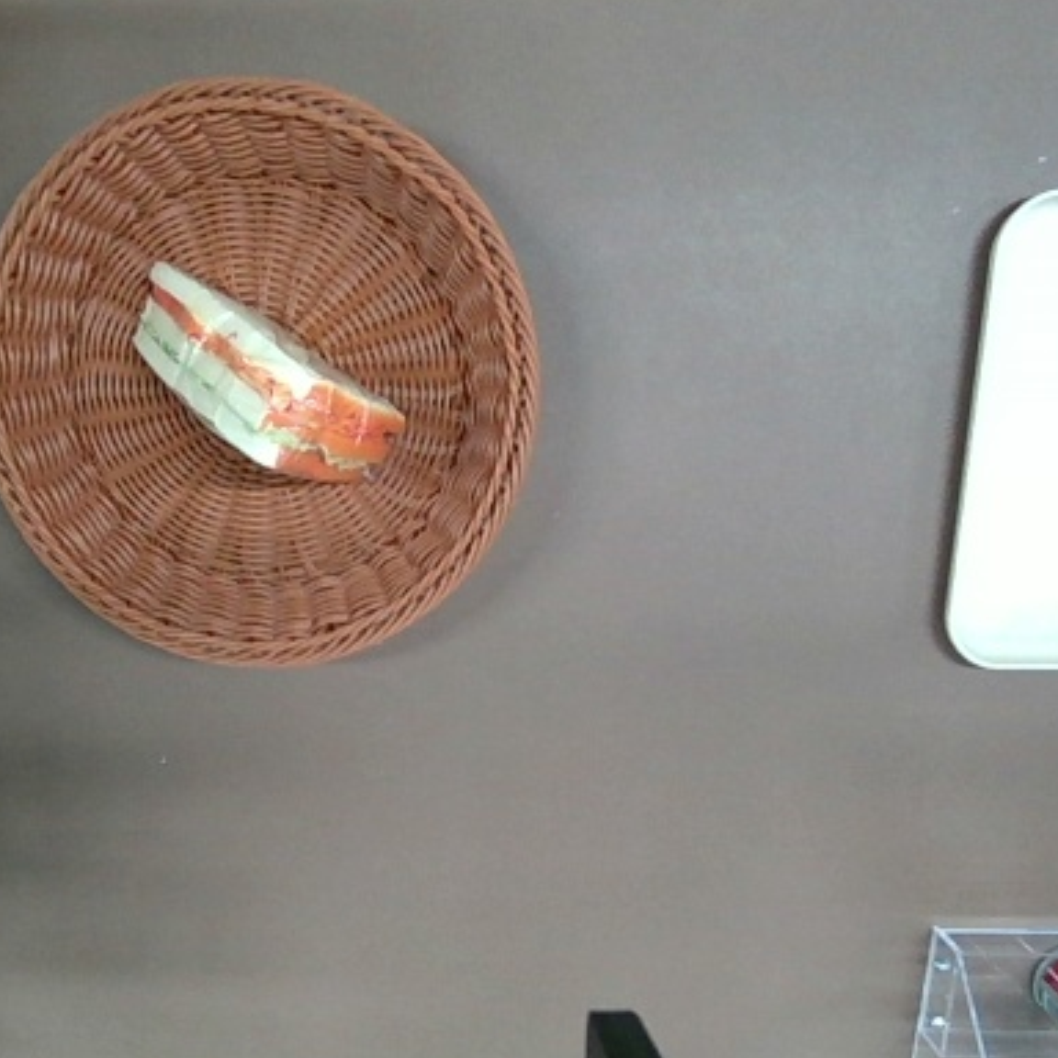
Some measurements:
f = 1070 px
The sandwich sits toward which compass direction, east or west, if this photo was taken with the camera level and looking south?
East.
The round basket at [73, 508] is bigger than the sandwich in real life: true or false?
True.
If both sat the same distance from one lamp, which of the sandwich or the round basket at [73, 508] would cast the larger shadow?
The round basket.
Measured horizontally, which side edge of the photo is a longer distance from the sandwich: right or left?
Right.
